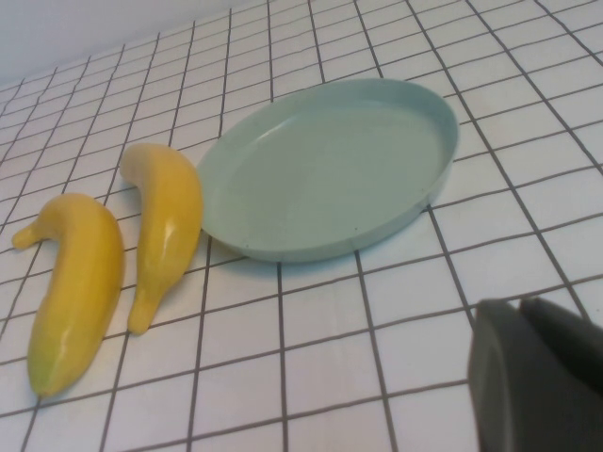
Prompt: How far away does the bananas at 75,287 sit from the point where this was shot? Round it. Reply in plain English.
Response: About 35 cm.

Prompt: Which of point 293,353 and point 371,43 is the camera farther from? Reply in plain English.
Response: Point 371,43 is farther.

Prompt: Taking depth into account, what's the distance between point 293,353 and the bananas at 75,287? Round it. Reply in plain English.
Response: Roughly 14 cm in a straight line.

Prompt: Is point 425,415 out past 61 cm from the camera? Return a boolean.
Response: False

Prompt: Point 333,261 and point 429,379: which of them is farther from the lens? Reply in plain English.
Response: The farther one is point 333,261.

Prompt: how far between point 234,132 and point 333,261
Round it. Reply in plain English.
Response: Just about 18 cm.

